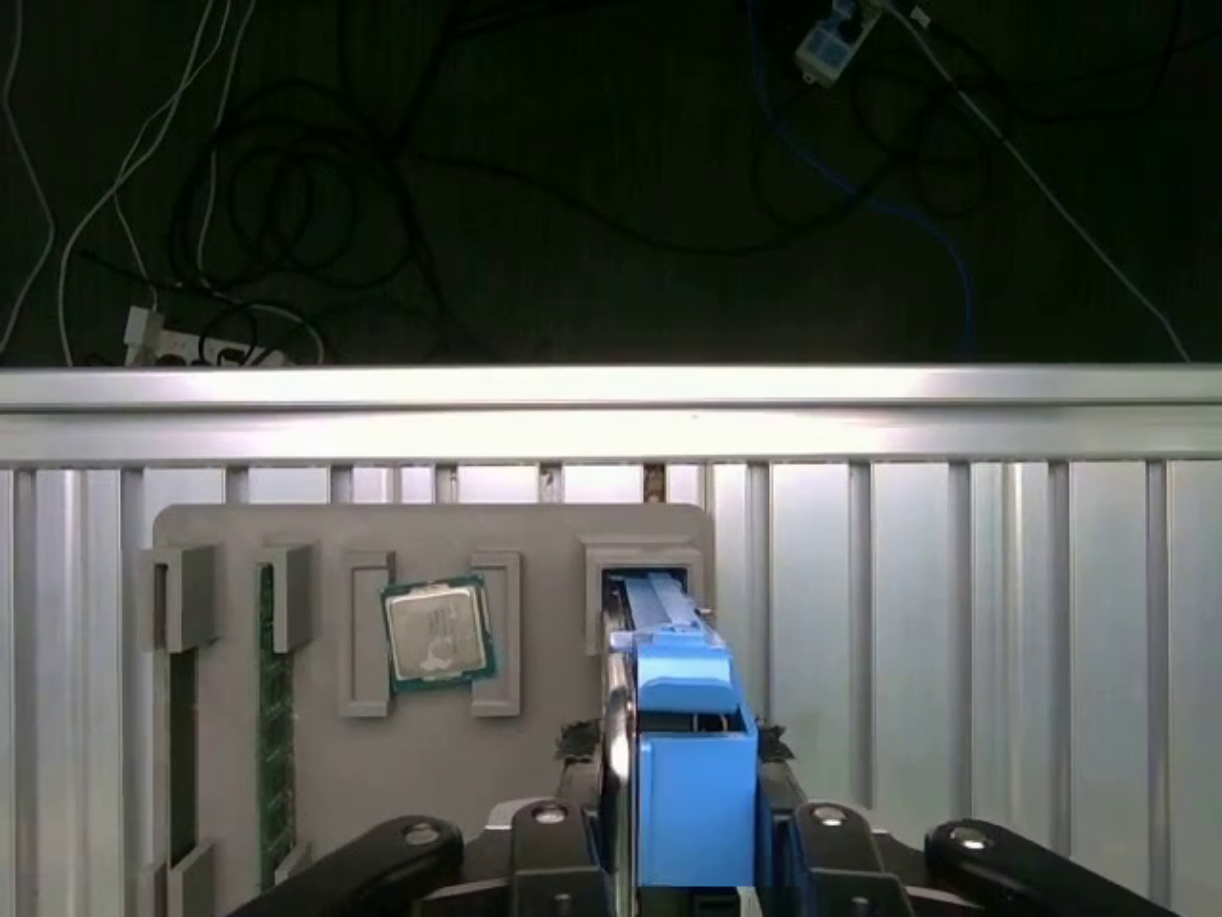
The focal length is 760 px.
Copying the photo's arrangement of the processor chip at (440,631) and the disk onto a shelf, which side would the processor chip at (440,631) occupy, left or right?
left
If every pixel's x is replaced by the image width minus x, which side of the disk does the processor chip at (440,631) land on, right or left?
right
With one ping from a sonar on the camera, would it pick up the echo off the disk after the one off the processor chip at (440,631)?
no
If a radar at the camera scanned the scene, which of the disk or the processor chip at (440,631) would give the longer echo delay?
the processor chip
